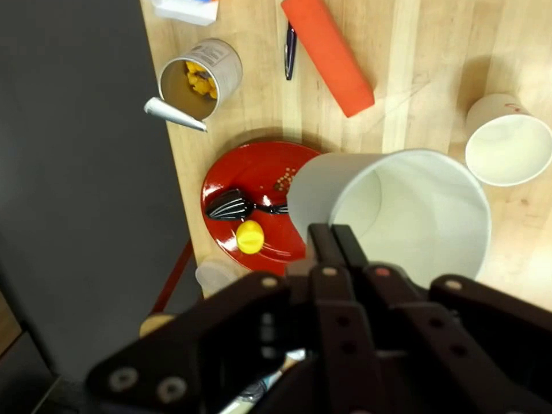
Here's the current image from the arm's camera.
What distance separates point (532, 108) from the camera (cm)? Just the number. 48.2
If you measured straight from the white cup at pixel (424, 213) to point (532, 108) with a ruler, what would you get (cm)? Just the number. 35.0
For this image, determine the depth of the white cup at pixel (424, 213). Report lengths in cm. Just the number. 22.4
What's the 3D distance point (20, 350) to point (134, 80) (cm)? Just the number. 279.9
